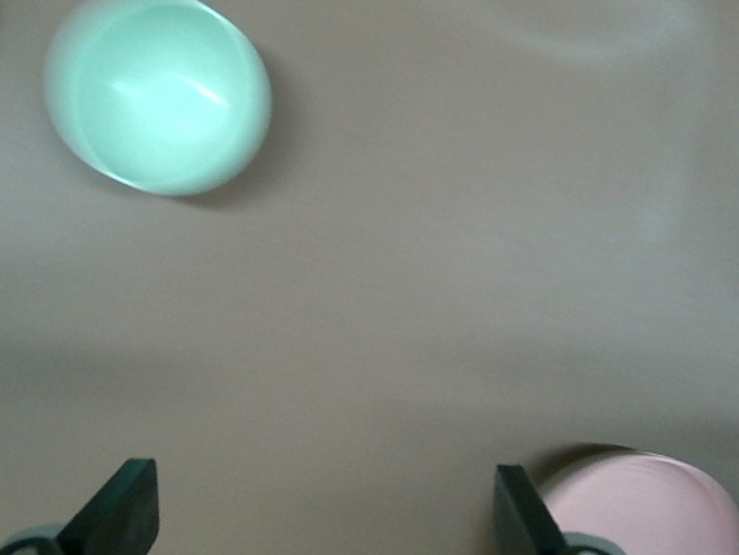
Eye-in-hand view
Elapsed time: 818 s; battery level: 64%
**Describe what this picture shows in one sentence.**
A mint green bowl and a round pale pink dish sit on a plain greyish-brown surface, with two dark gripper fingers at the bottom edge.

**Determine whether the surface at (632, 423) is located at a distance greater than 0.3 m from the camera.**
Yes.

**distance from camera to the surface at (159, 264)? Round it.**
Close to 0.44 m.

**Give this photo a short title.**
Green and pink dishes below a gripper

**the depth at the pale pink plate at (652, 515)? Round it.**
Somewhere near 0.47 m.

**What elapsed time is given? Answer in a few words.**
818 s

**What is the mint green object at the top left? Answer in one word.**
Bowl

